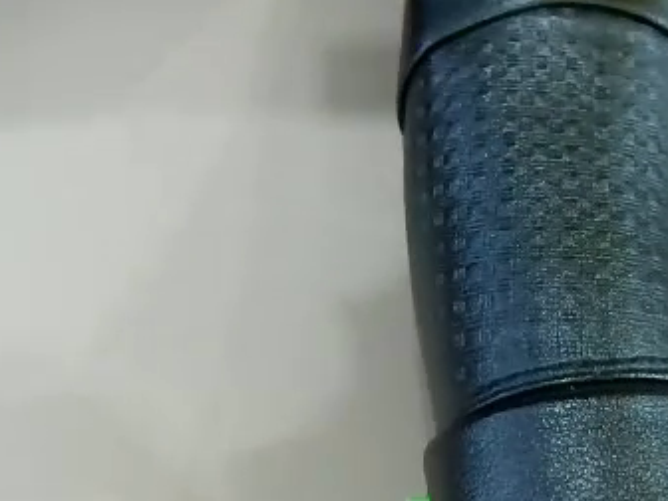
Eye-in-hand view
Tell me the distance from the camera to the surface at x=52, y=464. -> Roughly 20.6 cm.
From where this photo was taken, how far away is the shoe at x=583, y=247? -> Around 11.6 cm.
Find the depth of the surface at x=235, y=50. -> About 18.5 cm.
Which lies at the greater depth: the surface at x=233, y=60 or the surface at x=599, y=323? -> The more distant is the surface at x=233, y=60.
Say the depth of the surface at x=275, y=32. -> Close to 18.4 cm.
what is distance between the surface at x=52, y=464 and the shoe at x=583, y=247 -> I get 17.1 cm.
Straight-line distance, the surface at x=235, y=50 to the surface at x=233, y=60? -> Approximately 0.3 cm.
